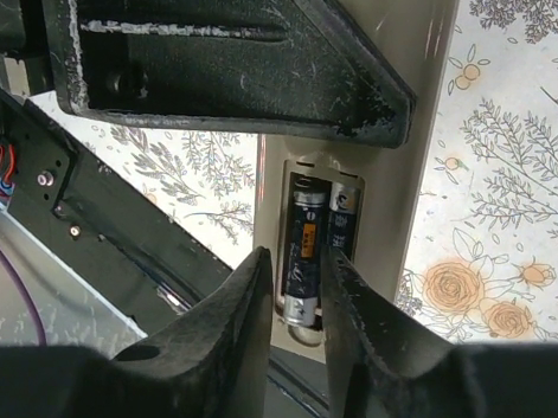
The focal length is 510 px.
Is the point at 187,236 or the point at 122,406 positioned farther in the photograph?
the point at 187,236

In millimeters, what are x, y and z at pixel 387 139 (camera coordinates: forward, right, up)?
(120, 26, 17)

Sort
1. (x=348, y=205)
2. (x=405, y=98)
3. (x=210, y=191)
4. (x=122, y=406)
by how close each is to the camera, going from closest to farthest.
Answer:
1. (x=122, y=406)
2. (x=405, y=98)
3. (x=348, y=205)
4. (x=210, y=191)

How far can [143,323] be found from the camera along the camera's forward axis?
1.583 feet

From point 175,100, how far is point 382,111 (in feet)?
0.177

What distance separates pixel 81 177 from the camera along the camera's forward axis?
464 mm

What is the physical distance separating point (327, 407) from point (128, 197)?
24.4 cm

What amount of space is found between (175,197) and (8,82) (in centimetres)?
30.2

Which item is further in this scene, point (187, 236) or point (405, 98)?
point (187, 236)

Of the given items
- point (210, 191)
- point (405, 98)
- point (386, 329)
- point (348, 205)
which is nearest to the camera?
point (386, 329)

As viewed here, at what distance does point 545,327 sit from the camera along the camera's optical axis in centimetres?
33.5

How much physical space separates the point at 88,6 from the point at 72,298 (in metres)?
0.452

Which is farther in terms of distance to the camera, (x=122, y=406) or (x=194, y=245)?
(x=194, y=245)

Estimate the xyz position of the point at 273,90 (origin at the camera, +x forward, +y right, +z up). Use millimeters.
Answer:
(124, -1, 29)

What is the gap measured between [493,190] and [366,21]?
0.777 feet

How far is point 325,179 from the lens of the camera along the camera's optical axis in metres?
0.141

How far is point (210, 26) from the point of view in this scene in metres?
0.121

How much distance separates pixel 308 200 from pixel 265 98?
0.111 ft

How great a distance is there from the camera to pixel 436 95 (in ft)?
0.423

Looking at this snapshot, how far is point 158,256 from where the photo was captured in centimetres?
45.4

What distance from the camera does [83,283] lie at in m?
0.504

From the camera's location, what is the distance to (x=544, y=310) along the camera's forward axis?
331mm

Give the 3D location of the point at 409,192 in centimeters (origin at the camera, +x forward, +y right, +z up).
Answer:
(14.1, 3.6, 0.5)
